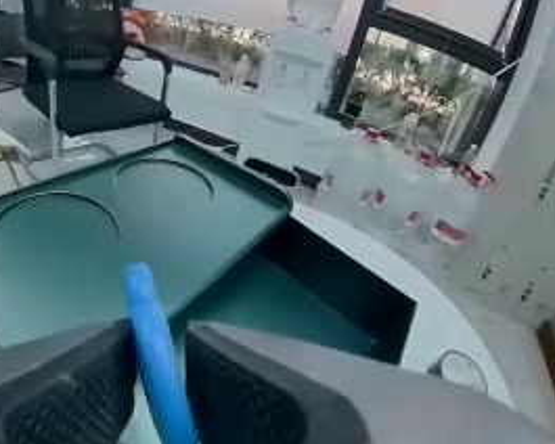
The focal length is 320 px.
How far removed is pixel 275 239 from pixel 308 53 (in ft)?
4.756

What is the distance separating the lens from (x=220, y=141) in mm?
2189

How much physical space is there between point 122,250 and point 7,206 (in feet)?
0.297

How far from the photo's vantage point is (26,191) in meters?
0.176

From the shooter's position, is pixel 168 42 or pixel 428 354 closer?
pixel 428 354

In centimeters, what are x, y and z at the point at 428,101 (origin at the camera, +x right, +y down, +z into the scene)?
(106.9, -76.4, 211.8)

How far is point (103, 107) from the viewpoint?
1.059 meters

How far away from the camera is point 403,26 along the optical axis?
1.861m

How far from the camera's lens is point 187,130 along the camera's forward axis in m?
2.196

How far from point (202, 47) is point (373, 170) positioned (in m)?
1.576

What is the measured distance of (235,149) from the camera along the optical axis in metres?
2.138

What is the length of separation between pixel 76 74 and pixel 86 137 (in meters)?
0.618

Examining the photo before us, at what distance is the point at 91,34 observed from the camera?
3.597 ft

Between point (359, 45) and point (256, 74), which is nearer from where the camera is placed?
point (359, 45)

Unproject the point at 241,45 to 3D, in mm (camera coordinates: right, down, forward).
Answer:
(-199, -1309, 2138)

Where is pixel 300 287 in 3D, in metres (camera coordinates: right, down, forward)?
(0.023, 0.063, 0.317)

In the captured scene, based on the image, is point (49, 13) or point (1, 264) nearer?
point (1, 264)

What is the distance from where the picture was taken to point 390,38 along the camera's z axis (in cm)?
193.7

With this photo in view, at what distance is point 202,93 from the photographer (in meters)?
2.018

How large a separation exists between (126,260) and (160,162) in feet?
0.433

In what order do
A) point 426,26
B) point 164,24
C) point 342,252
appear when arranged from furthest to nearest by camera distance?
point 164,24 > point 426,26 > point 342,252

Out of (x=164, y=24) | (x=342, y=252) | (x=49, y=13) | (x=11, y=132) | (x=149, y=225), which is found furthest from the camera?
(x=164, y=24)

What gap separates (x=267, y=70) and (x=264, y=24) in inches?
30.45
